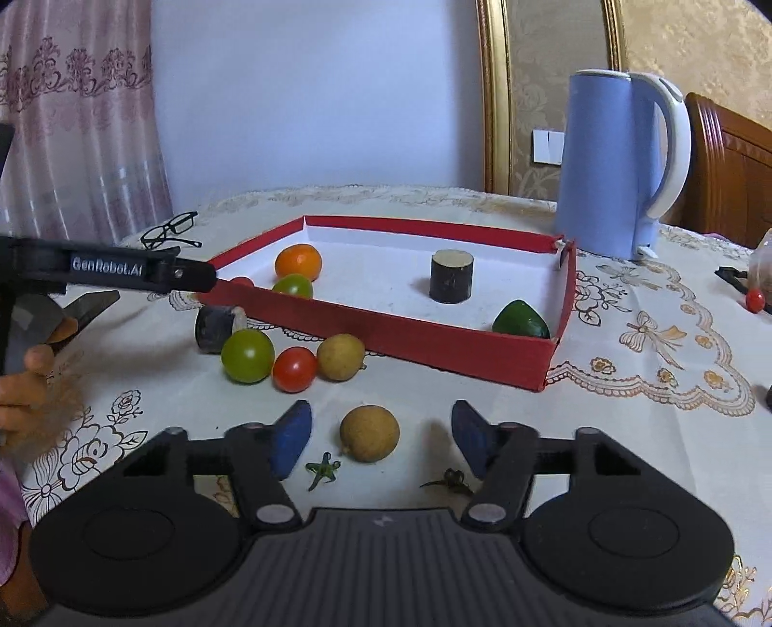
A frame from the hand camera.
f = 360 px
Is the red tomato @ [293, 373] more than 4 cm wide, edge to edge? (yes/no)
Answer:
no
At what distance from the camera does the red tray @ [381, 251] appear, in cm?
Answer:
39.6 cm
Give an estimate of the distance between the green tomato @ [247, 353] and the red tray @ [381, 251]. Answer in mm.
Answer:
228 mm
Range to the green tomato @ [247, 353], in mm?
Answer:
206 mm
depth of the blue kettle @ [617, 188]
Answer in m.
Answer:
0.331 m
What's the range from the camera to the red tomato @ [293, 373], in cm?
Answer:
20.1 cm
